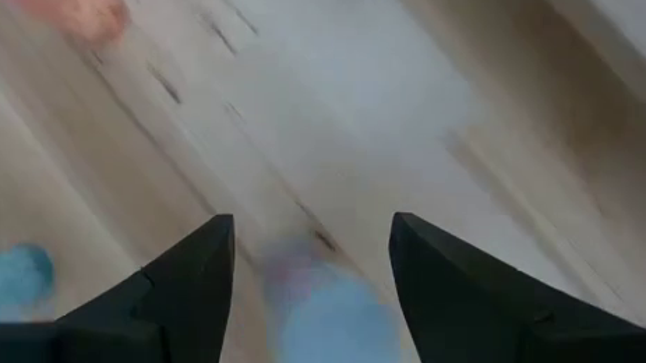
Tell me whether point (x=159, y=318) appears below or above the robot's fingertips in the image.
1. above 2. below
2
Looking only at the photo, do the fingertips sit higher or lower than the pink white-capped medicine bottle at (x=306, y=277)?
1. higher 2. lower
1
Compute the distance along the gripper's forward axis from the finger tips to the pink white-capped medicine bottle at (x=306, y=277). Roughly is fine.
4 centimetres.
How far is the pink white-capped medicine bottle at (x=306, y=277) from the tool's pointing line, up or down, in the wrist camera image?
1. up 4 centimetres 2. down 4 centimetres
2
